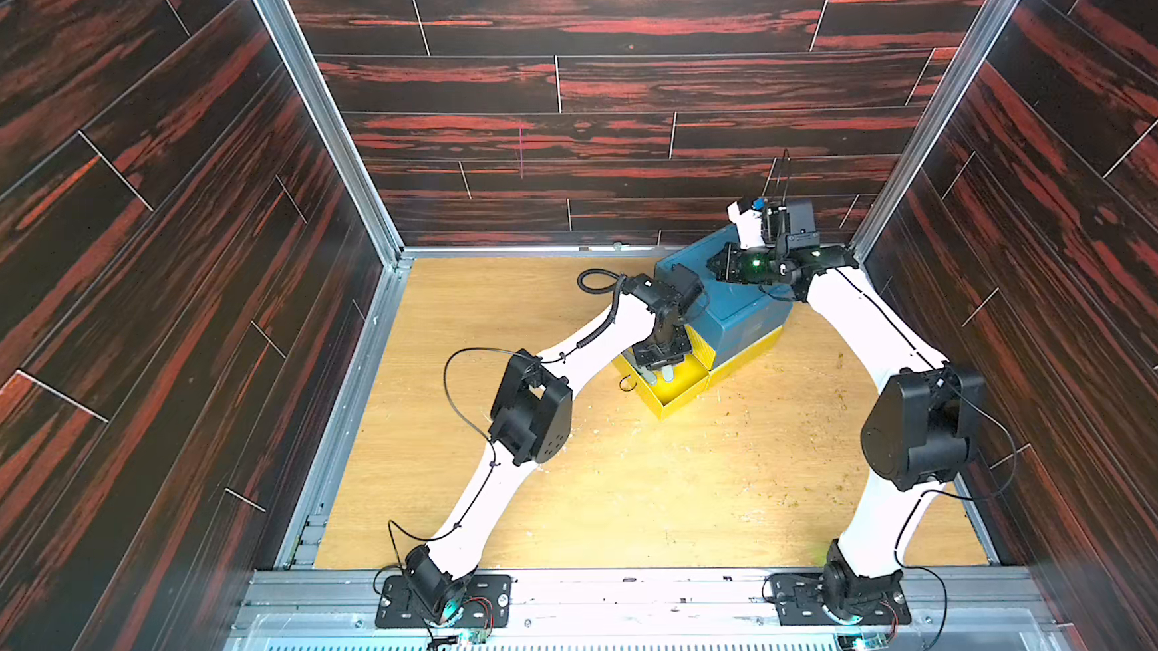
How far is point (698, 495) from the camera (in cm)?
85.9
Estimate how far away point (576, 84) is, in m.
0.910
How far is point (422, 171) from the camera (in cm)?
110.2
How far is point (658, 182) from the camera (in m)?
1.095
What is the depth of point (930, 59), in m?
0.893
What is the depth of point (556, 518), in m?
0.848
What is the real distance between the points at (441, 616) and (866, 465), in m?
0.581
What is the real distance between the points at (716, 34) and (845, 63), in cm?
25.3
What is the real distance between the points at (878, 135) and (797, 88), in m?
0.233
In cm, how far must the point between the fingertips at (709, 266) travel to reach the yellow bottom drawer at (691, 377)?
23.6
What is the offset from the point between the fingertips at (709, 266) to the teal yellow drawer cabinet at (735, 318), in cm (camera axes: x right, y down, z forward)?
2.5, 9.4, -8.7
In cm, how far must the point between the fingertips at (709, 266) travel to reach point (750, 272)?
13.0
